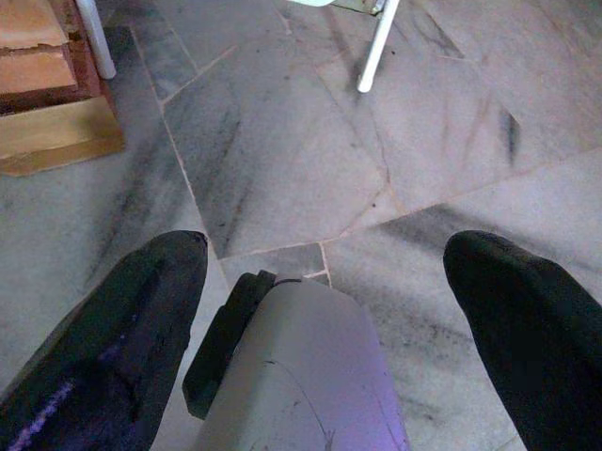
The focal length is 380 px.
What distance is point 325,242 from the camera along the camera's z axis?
0.561 meters

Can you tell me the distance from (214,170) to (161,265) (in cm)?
52.1

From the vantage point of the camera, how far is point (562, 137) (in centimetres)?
73.7

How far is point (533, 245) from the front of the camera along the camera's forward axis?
624 mm

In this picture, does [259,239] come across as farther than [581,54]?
No

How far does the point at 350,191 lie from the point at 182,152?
0.266m

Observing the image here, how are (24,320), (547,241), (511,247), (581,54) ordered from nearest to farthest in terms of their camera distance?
(511,247)
(24,320)
(547,241)
(581,54)

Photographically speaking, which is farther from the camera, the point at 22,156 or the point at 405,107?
the point at 405,107

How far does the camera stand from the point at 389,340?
20.64 inches

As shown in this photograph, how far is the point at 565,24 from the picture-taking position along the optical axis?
87.5 cm

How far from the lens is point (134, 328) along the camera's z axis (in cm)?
5.9

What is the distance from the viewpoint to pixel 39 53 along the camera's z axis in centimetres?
41.6

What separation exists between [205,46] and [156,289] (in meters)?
0.679

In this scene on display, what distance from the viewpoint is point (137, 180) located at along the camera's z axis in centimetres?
54.2

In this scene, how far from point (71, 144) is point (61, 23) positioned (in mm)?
165

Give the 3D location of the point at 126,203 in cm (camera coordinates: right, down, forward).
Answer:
(-24.2, -3.2, 52.7)

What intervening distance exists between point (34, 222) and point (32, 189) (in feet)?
0.157

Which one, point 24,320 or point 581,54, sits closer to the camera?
point 24,320

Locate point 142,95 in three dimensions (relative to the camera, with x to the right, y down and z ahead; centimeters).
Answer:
(-24.7, -20.7, 59.0)

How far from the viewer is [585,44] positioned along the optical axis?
0.864 m

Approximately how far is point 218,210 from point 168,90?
0.732 ft

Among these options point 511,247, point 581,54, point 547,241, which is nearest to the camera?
point 511,247

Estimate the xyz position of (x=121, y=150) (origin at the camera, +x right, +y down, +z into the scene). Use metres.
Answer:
(-0.261, -0.111, 0.551)
